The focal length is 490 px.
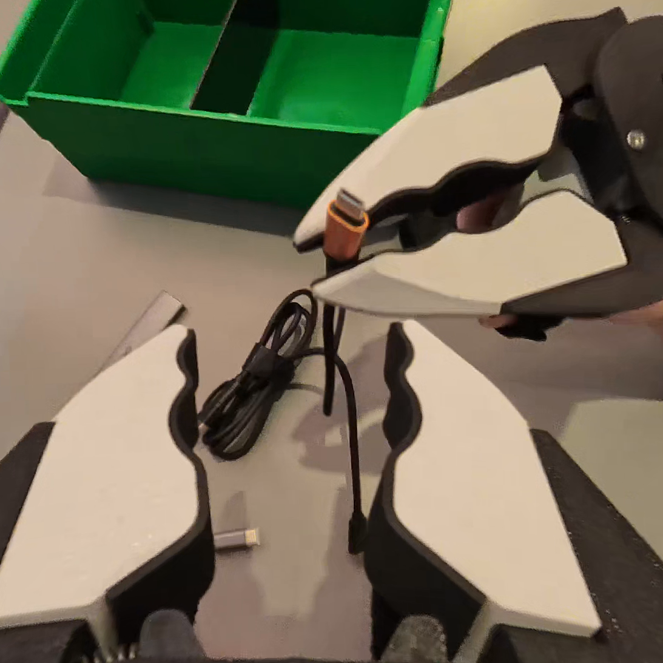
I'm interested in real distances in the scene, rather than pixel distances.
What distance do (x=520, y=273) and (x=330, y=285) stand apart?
0.183 ft

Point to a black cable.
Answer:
[352,434]

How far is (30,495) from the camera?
0.071 meters

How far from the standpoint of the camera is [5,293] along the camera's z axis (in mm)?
390

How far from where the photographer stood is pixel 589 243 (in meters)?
0.154

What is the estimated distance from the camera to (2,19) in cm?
52.1

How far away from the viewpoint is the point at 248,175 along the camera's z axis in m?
0.365

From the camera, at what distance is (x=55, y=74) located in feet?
1.263

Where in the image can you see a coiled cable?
[259, 383]

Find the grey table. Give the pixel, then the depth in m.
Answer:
[70, 282], 0.389 m

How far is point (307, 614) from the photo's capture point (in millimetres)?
285

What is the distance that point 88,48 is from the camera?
0.414m

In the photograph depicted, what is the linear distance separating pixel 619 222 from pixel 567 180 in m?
0.064

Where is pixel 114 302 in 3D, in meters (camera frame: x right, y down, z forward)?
(-0.174, -0.021, 0.379)

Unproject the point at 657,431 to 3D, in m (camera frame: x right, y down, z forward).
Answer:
(0.200, 0.064, 0.313)

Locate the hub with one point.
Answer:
(152, 320)
